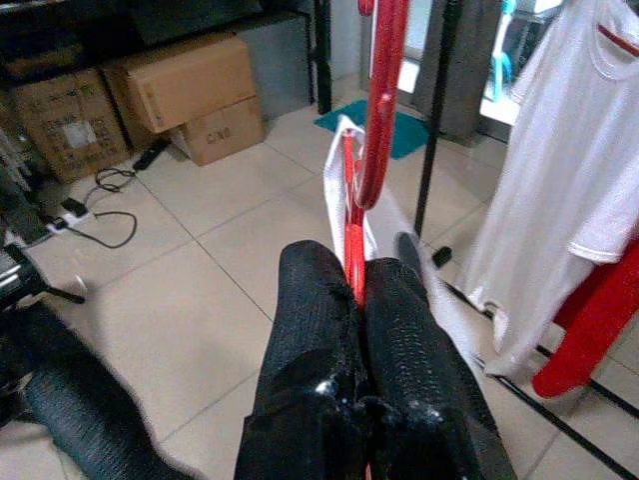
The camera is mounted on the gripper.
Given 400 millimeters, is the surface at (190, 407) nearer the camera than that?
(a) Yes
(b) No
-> (b) No
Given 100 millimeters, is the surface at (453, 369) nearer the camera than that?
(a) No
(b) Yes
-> (b) Yes
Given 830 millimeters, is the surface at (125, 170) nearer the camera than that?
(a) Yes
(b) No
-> (b) No
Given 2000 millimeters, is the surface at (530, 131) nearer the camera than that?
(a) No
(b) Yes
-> (b) Yes
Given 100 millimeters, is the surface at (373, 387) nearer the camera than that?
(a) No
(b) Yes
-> (b) Yes
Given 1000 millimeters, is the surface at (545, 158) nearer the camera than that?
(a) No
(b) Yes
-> (b) Yes
